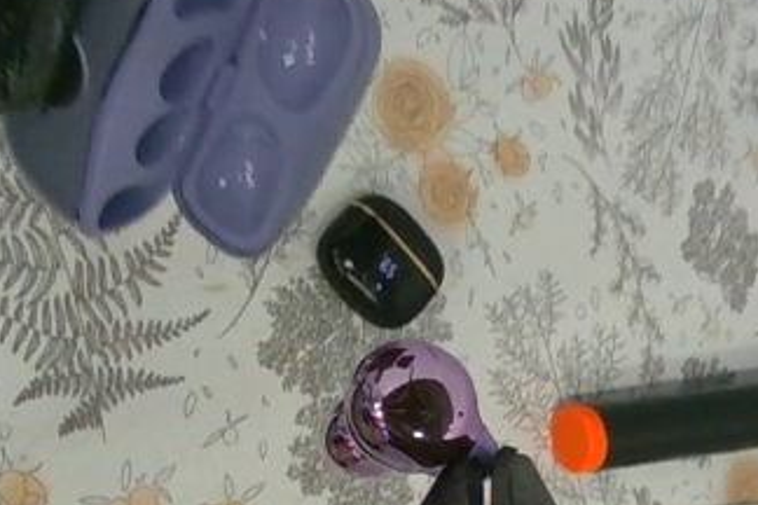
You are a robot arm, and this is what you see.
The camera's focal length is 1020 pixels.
- Any idea how wide the lilac earbud at (405, 426) is? Report lengths in centimetres. A rough figure will do.
- 2 cm
- What is the true 3D distance from the lilac charging case at (218, 71) to the lilac earbud at (405, 426)? Report lengths in centimetres. A rough figure will do.
- 8 cm
